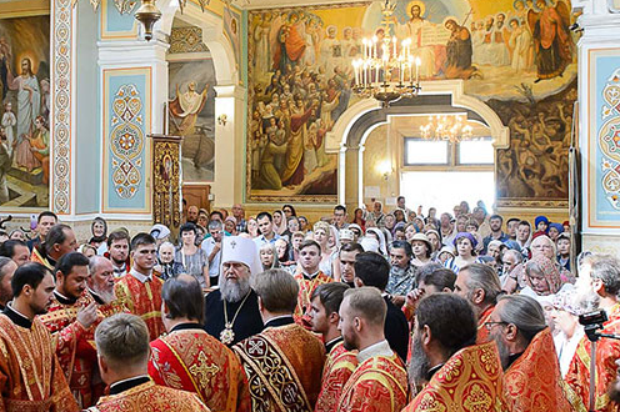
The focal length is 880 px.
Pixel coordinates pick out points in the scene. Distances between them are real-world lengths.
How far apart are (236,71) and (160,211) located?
6337mm

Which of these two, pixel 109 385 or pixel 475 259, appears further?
pixel 475 259

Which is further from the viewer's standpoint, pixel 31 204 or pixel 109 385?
pixel 31 204

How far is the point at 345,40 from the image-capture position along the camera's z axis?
18103 mm

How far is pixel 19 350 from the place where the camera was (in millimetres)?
3766

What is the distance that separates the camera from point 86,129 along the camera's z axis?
12445 millimetres

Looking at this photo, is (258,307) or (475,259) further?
(475,259)

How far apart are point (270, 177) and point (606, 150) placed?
356 inches

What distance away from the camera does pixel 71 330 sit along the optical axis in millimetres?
4605

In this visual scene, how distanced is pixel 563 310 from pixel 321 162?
13.2 meters

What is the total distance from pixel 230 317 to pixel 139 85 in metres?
7.14

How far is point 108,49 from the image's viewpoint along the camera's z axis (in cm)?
1234

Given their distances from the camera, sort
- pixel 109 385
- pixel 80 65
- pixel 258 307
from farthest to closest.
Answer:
pixel 80 65
pixel 258 307
pixel 109 385

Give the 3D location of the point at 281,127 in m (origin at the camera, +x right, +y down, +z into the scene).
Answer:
(-0.59, -1.63, 18.42)

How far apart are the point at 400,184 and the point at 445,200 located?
1.48m

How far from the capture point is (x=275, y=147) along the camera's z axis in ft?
60.6

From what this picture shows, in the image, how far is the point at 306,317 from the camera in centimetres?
554

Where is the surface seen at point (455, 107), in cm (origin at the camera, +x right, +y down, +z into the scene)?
(322, -220, 2008)

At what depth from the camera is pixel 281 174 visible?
1844 centimetres

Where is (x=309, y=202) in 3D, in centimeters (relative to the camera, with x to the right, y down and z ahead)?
(-2, -7, 1835)

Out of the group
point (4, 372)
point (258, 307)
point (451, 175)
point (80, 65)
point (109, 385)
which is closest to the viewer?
point (109, 385)

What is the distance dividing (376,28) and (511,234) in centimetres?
700

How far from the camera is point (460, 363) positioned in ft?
9.92
